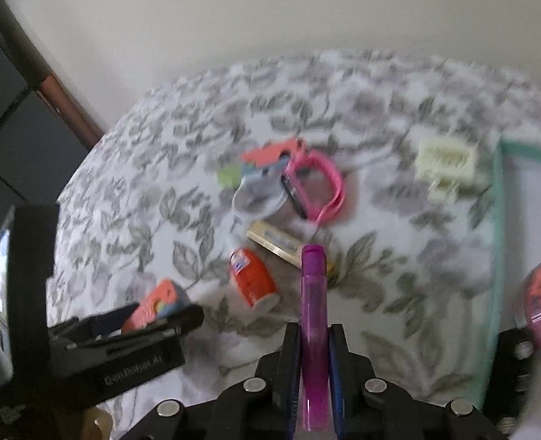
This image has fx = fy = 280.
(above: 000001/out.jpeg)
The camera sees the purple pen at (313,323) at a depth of 106 mm.
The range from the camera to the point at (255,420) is 62 mm.
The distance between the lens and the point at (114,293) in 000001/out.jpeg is 296 mm.
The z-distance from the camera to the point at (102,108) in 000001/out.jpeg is 1100 mm.
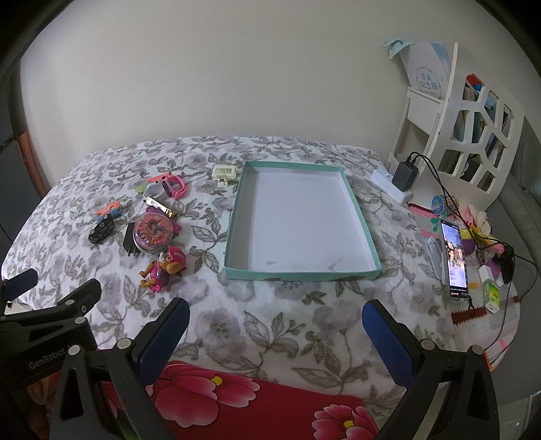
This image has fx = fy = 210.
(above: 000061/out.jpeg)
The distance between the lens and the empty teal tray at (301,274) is 283 mm.
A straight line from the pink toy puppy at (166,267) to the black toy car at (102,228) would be 208 mm long.
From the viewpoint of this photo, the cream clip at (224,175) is 428 mm away.
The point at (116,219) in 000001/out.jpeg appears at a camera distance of 383 mm.
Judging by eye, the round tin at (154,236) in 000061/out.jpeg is 302 mm from the camera.
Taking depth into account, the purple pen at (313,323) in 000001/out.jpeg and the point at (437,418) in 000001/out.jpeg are 62 mm apart.
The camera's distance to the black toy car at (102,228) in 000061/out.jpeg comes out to 318 mm.
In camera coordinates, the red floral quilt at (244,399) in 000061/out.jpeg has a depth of 114 mm.
